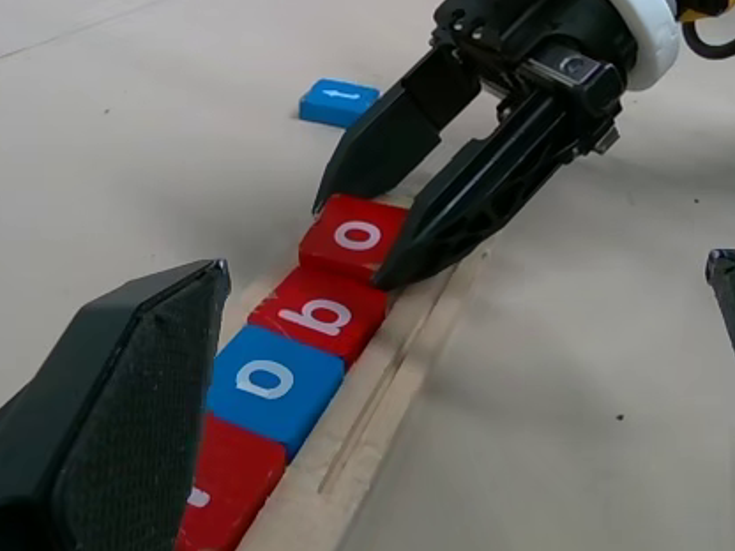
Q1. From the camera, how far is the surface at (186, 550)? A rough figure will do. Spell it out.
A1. Fourteen centimetres.

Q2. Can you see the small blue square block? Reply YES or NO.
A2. YES.

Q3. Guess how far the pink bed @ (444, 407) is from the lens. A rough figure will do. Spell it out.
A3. No pink bed visible.

